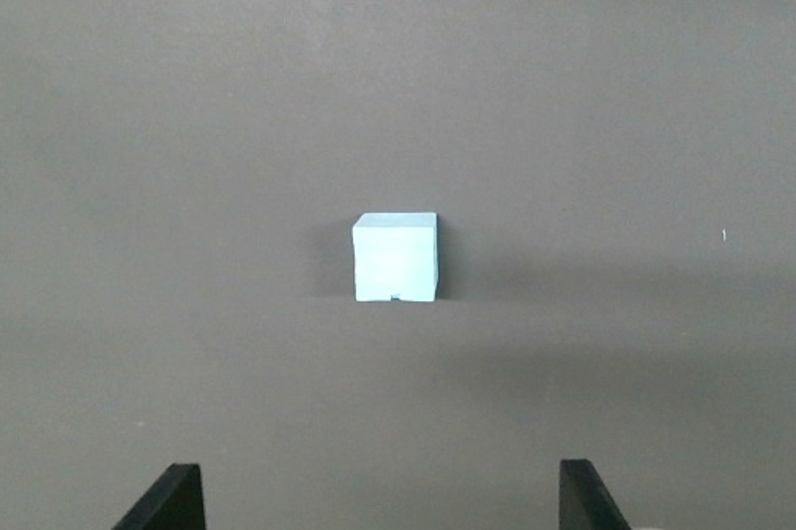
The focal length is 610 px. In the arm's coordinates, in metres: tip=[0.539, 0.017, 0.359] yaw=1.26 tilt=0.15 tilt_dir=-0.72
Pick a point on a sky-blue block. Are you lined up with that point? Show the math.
Sky-blue block: pixel (394, 243)
Spot straight below the gripper: (432, 262)
Gap right in the picture ≈ -0.029 m
Gap up in the picture ≈ 0.015 m
Picture right, in the arm's axes = (cos(yaw), sin(yaw)) = (cos(1.26), sin(1.26)) = (0.306, 0.952)
Picture up, in the arm's axes = (-sin(yaw), cos(yaw)) = (-0.952, 0.306)
Move = gap right × picture right + gap up × picture up = -0.029 × (0.306, 0.952) + 0.015 × (-0.952, 0.306) = (-0.023, -0.023) m
New position = tip + move = (0.539, 0.017) + (-0.023, -0.023) = (0.516, -0.006) m
Distance to move = √((-0.023)² + (-0.023)²) = 0.033 m
Lined up (within 0.02 m)? 0.033 ≥ 0.02, so no
